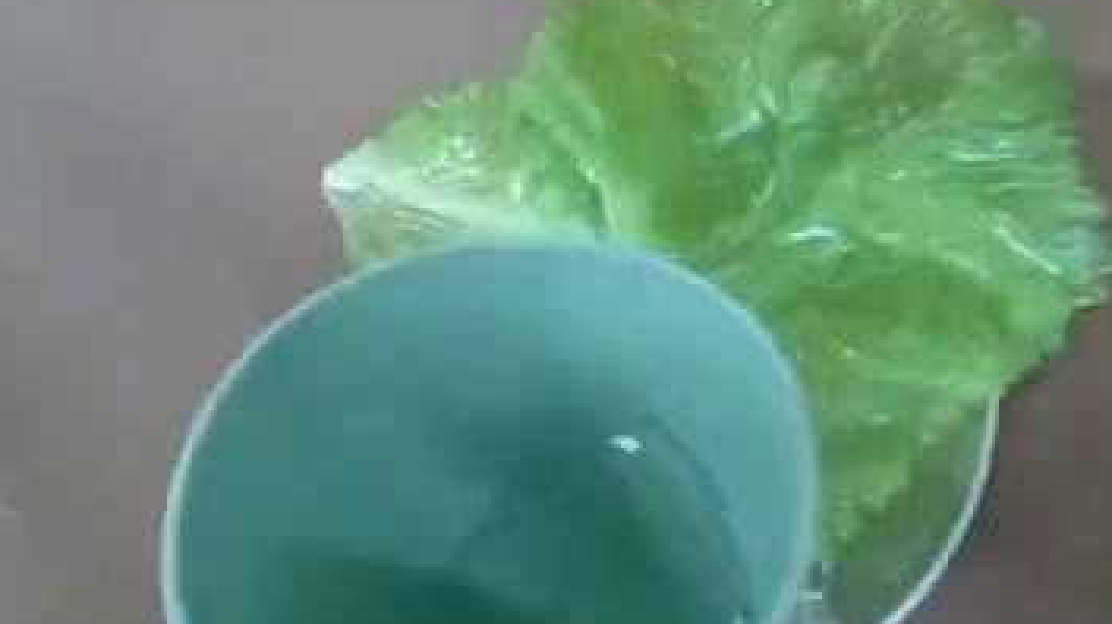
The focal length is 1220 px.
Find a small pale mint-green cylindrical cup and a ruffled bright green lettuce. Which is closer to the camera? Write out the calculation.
Small pale mint-green cylindrical cup: pixel (486, 534), depth ≈ 16.1 cm
Ruffled bright green lettuce: pixel (823, 118), depth ≈ 22.4 cm
Compare the depths: 16.1 < 22.4
Closer: small pale mint-green cylindrical cup
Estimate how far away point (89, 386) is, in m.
0.413
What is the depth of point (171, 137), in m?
0.417
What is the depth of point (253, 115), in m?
0.397
